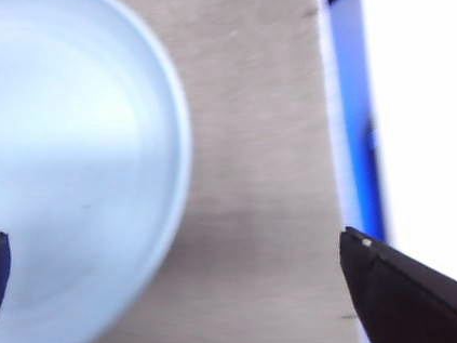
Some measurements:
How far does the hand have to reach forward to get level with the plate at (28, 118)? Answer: Roughly 10 centimeters.
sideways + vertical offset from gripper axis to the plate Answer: Left 7 centimeters, up 1 centimeter.
